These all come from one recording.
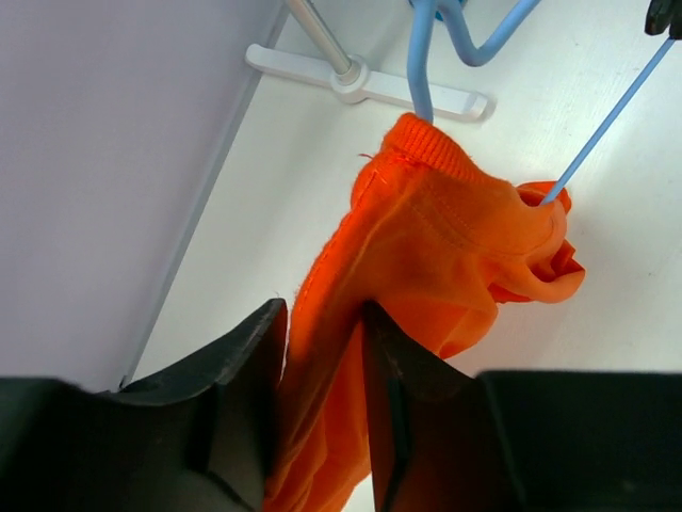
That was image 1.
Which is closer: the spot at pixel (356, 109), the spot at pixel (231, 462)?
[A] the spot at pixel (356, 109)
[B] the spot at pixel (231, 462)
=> B
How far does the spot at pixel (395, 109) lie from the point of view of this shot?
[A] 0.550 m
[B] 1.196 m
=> A
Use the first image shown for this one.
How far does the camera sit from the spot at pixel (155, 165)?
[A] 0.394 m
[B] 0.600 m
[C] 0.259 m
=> B
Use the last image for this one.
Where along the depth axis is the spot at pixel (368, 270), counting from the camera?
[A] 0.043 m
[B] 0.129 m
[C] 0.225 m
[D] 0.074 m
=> B
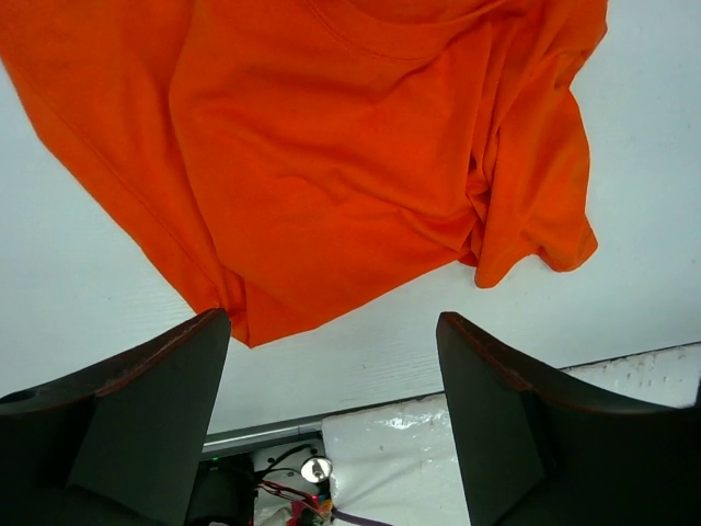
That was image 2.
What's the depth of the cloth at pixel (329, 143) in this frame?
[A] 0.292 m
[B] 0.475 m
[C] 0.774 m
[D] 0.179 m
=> A
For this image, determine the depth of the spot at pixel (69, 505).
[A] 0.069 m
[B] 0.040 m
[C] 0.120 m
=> A
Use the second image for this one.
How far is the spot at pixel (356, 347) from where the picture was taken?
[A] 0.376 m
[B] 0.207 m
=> A
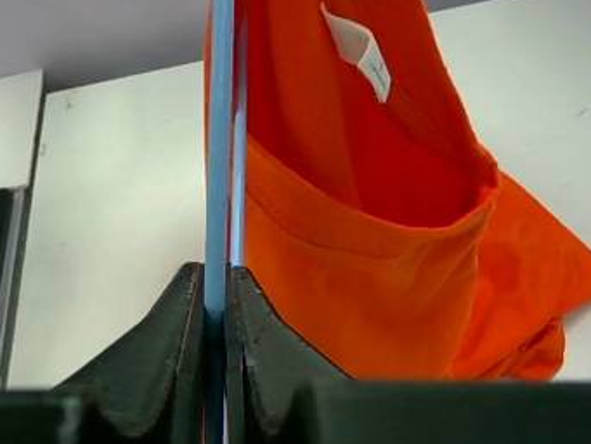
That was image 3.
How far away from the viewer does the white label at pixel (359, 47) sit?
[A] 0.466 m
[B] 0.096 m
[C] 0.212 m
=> C
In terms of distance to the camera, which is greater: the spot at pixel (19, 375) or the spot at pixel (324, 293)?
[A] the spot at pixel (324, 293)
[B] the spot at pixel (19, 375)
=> B
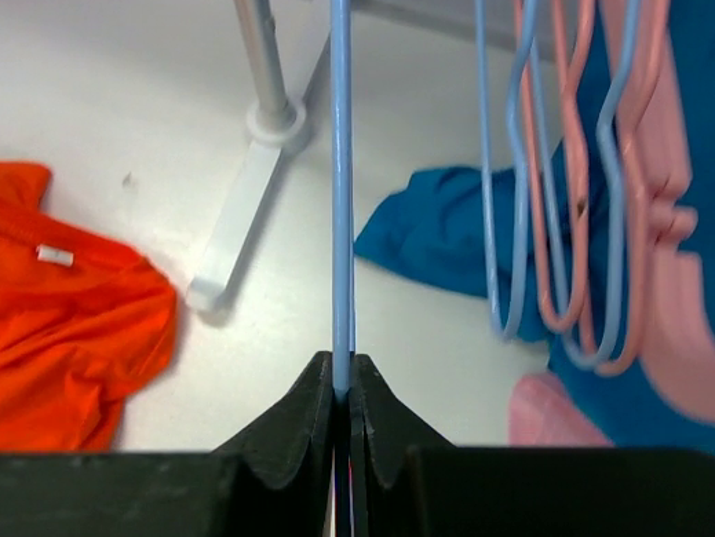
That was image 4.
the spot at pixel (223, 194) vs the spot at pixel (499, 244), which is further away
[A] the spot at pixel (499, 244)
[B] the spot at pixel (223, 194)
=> B
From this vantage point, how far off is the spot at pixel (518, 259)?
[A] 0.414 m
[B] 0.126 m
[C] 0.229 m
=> A
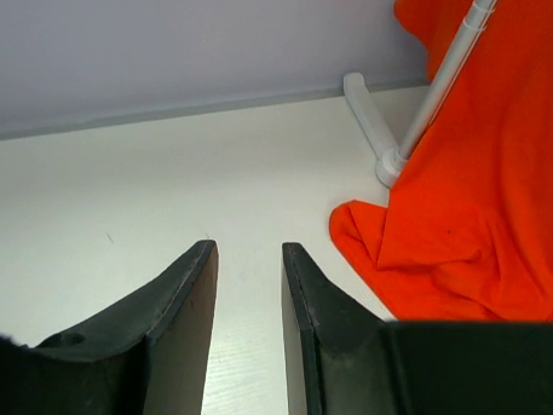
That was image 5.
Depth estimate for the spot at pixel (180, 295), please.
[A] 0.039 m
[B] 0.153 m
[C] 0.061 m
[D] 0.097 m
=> D
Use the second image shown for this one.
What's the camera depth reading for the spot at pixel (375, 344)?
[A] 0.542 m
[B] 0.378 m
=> B
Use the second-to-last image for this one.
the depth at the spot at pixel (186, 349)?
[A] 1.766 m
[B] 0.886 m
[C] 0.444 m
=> C
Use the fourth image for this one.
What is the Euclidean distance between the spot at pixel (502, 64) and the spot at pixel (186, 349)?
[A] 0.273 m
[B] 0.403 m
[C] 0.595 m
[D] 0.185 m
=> B
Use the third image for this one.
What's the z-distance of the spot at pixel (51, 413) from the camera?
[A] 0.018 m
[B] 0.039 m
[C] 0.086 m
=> B
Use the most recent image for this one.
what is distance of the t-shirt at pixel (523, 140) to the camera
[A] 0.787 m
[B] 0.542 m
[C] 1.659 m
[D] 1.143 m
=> B
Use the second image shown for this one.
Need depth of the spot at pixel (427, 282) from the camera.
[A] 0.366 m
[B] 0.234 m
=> A
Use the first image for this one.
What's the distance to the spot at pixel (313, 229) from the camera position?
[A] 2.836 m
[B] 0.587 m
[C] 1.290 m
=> B
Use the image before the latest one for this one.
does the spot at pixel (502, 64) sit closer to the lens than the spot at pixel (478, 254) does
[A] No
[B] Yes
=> A
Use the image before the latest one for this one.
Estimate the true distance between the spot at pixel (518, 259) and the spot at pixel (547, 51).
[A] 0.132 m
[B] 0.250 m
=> B
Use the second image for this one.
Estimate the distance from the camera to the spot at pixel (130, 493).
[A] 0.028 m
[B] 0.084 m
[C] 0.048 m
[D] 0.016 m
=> B
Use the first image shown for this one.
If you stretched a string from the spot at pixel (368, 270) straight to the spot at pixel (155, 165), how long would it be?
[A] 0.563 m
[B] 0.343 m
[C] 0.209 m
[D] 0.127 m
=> A
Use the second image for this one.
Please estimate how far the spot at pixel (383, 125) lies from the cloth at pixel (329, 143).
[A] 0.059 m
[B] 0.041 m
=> B
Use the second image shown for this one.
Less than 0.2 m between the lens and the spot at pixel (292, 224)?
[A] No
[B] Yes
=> A
